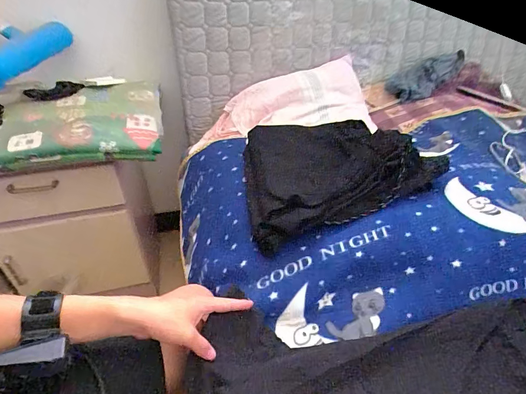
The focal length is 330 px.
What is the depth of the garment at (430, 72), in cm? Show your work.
Opposite edges: (387, 92), (465, 53)
True size ≈ 32.9 cm
Size in the image = sqrt((465 - 387)^2 + (92 - 53)^2) = 87 px
Distance from the camera = focal length * true size / size in the image = 330 * 32.9 / 87 = 124.8 cm
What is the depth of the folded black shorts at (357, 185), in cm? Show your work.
Opposite edges: (253, 239), (449, 158)
True size ≈ 45.0 cm
Size in the image = sqrt((449 - 253)^2 + (239 - 158)^2) = 212 px
Distance from the camera = focal length * true size / size in the image = 330 * 45.0 / 212 = 70.0 cm
